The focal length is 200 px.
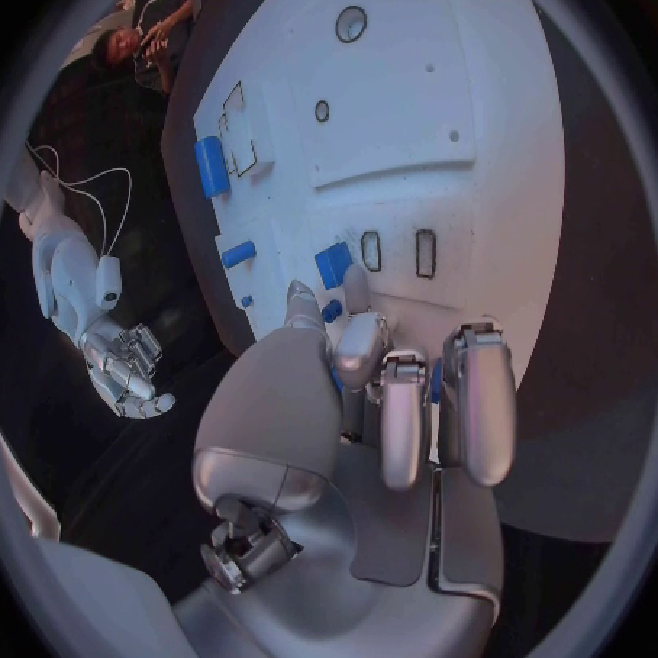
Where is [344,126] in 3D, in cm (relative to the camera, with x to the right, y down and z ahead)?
(1.0, -10.4, 10.1)

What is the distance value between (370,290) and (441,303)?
0.177ft

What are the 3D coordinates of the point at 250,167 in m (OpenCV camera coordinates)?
(-0.073, -0.119, 0.151)

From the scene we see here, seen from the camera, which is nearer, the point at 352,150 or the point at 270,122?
the point at 352,150

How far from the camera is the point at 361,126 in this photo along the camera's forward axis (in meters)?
0.10

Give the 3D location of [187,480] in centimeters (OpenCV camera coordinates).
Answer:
(-46.0, 39.4, 47.1)

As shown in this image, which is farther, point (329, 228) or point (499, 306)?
point (329, 228)

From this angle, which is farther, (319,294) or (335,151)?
(319,294)

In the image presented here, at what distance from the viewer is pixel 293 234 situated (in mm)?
183

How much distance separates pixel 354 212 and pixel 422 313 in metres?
0.08

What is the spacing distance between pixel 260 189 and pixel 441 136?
177mm

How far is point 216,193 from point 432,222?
0.25 m

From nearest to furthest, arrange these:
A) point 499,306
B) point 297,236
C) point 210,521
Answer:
point 499,306, point 297,236, point 210,521

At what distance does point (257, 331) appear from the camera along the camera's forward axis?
340mm

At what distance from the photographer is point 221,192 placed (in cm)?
20.9

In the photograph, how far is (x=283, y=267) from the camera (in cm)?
21.7

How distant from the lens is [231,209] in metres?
0.24

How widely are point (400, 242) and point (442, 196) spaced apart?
0.115ft

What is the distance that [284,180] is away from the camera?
0.16m

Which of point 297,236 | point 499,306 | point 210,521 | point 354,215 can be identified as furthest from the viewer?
point 210,521

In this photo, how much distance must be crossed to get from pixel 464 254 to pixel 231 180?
0.26m

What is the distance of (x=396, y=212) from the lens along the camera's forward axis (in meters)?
0.11

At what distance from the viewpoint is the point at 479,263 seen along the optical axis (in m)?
0.09
